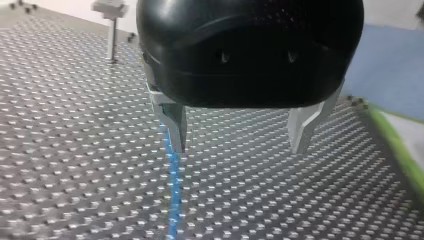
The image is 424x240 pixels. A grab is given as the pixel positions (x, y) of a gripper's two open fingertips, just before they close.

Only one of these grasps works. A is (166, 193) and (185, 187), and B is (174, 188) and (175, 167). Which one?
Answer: A

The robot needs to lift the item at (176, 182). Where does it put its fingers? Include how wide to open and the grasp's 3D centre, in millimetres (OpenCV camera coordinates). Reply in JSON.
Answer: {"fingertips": [[162, 189], [187, 191]], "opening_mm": 29, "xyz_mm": [-45, 74, 354]}

